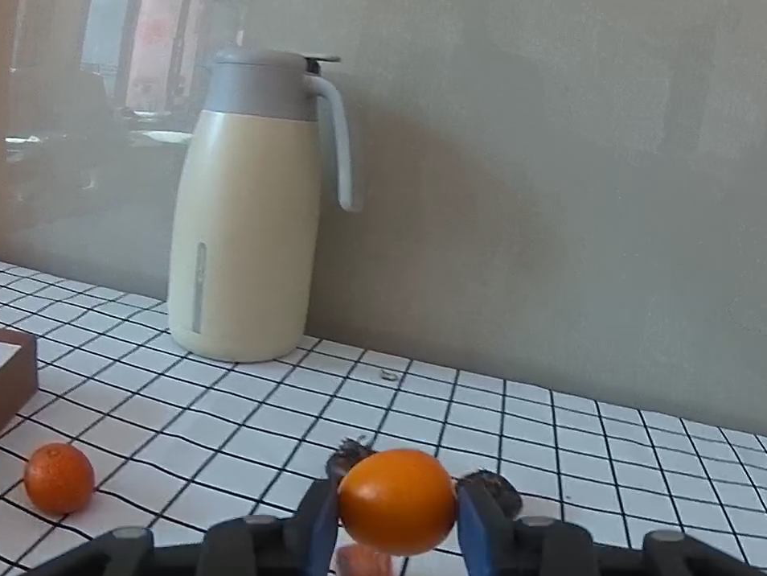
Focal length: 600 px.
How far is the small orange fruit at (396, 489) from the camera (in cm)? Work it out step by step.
Real size: about 2.6 cm
Opposite edges: (396, 449), (396, 554)
Size in the image = 554 - 449 = 105 px
Depth = focal length * real size / size in the image = 600 * 2.6 / 105 = 14.9 cm
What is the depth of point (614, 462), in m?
0.468
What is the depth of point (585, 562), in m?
0.082
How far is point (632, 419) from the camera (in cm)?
55.2
